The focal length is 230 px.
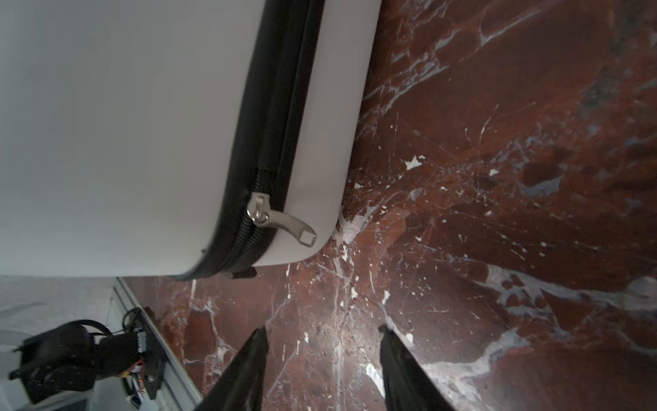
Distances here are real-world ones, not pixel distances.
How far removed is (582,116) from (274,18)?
0.174m

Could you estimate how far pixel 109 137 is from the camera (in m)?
0.081

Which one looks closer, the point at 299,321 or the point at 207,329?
the point at 299,321

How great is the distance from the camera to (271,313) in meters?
0.254

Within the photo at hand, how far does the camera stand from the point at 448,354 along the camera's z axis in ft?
0.493

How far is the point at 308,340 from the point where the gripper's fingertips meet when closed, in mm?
142

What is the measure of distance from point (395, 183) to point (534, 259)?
0.314 feet

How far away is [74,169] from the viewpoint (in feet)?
0.251

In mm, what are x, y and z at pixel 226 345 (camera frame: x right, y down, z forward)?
(-120, 166, 297)

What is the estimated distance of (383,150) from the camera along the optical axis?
0.655 ft

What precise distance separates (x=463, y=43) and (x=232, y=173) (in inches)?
7.43

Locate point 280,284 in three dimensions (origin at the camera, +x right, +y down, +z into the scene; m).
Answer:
(-0.043, 0.078, 0.253)

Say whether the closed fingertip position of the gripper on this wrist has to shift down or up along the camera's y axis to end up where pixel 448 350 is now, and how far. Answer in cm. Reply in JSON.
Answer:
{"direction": "down", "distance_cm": 3.7}

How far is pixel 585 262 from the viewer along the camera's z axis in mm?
120

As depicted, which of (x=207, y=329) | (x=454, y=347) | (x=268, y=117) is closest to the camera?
(x=268, y=117)

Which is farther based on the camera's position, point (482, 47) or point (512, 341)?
point (482, 47)

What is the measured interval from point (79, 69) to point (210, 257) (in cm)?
8.2

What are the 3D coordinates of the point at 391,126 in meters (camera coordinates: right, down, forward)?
(0.061, -0.065, 0.198)

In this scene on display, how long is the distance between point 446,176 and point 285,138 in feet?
0.384

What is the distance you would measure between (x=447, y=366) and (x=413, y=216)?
0.094 meters

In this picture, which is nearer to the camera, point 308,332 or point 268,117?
point 268,117

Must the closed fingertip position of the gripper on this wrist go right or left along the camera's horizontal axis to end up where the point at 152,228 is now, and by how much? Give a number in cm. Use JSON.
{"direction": "left", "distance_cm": 6.9}

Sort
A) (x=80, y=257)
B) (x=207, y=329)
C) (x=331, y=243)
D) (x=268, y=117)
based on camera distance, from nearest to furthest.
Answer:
(x=80, y=257)
(x=268, y=117)
(x=331, y=243)
(x=207, y=329)

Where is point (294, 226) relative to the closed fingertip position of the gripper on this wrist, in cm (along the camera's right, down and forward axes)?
(-1.3, -4.1, 3.4)

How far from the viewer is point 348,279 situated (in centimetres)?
20.2

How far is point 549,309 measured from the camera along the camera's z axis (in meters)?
0.125

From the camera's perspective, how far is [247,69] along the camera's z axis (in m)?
0.112
